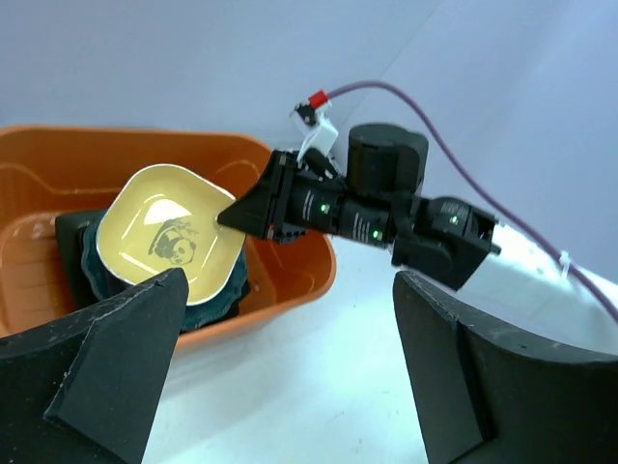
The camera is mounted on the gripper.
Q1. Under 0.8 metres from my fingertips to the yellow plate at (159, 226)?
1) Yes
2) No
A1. 1

